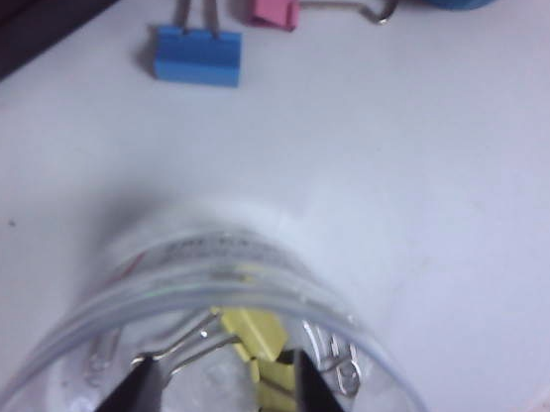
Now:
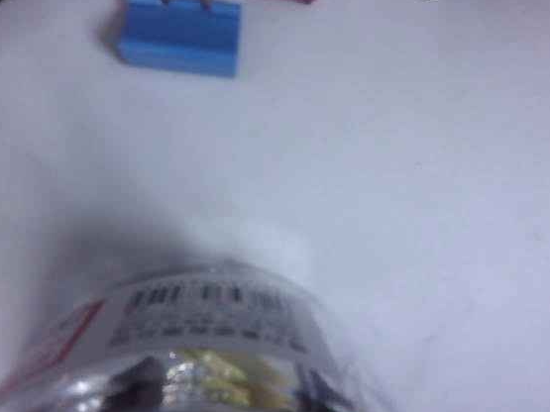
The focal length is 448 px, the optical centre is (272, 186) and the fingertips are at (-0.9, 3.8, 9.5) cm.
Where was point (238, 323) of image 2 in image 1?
[247, 253]
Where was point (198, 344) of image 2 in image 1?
[221, 259]
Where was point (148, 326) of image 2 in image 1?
[185, 254]
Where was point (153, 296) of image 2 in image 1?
[183, 244]
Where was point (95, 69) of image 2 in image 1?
[135, 83]
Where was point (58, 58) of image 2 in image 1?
[108, 76]
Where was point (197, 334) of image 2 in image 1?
[220, 256]
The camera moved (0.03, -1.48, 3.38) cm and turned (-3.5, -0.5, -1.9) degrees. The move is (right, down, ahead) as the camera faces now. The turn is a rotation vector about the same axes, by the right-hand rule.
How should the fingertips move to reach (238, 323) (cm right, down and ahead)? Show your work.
Match in image 1: (247, 253)
Lens distortion: small
Corrected for the turn = (247, 253) rotated by (3.5, 0.5, 1.9) degrees = (249, 224)
Parallax in y = 224 - 323 = -99 px
Pixels from centre = 224 - 186 = 38 px
Depth = (focal length * move down - pixels from centre * move ahead) / parallax = (448 * (-1.48) - 38 * 3.38) / (-99) = (-663.04 - 128.44) / (-99) = -791.48 / (-99) = 8.0 cm
Right of the camera = (x - centre x) * depth / focal length = (238 - 272) * 8.0 / 448 = -0.6 cm
Down from the camera = (y - centre y) * depth / focal length = (323 - 186) * 8.0 / 448 = 2.4 cm
From the fingertips = (right, down, depth) - fingertips = (-0.6, 2.4, 8.0) - (-0.9, 3.8, 9.5) = (0.3, -1.4, -1.5) cm
If I closed now, would that point be between the fingertips? no
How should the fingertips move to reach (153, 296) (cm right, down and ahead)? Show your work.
Match in image 1: (183, 244)
Lens distortion: small
Corrected for the turn = (183, 244) rotated by (3.5, 0.5, 1.9) degrees = (186, 213)
Parallax in y = 213 - 296 = -83 px
Pixels from centre = 213 - 186 = 27 px
Depth = (focal length * move down - pixels from centre * move ahead) / parallax = (448 * (-1.48) - 27 * 3.38) / (-83) = (-663.04 - 91.26) / (-83) = -754.3 / (-83) = 9.1 cm
Right of the camera = (x - centre x) * depth / focal length = (153 - 272) * 9.1 / 448 = -2.4 cm
Down from the camera = (y - centre y) * depth / focal length = (296 - 186) * 9.1 / 448 = 2.2 cm
From the fingertips = (right, down, depth) - fingertips = (-2.4, 2.2, 9.1) - (-0.9, 3.8, 9.5) = (-1.5, -1.6, -0.4) cm
If I closed now, would that point be between the fingertips? maybe
